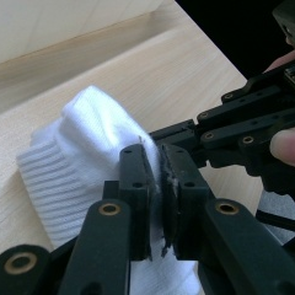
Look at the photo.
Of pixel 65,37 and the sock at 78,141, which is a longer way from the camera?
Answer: pixel 65,37
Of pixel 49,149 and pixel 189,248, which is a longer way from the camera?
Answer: pixel 49,149
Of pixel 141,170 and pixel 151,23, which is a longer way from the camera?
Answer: pixel 151,23
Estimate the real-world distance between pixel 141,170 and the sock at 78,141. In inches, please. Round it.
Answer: 1
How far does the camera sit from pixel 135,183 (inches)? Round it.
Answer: 3
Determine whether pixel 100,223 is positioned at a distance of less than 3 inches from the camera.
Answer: Yes.
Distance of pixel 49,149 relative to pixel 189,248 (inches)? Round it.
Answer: 2
